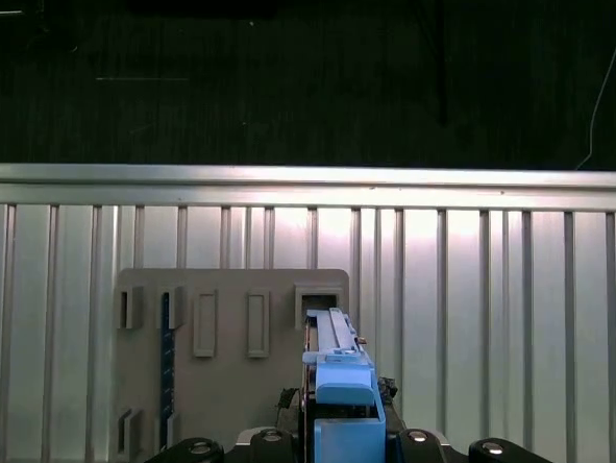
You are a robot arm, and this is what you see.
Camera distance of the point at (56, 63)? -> approx. 1199 millimetres
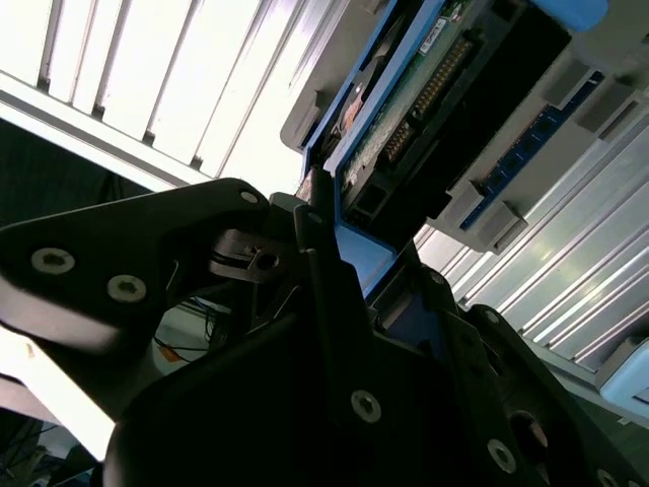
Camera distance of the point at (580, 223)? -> approx. 340 millimetres
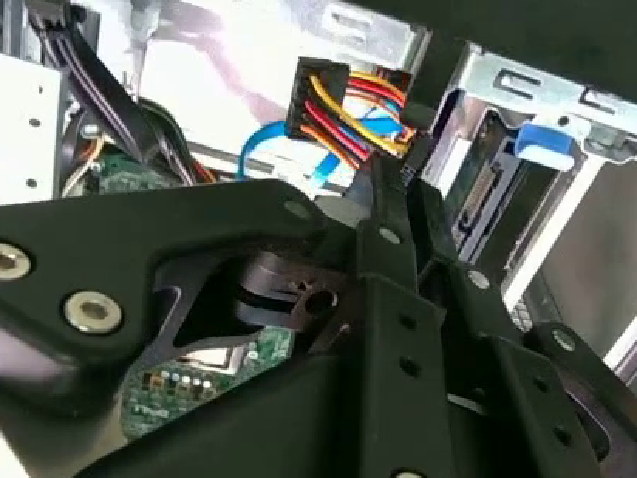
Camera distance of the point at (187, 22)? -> approx. 318 millimetres
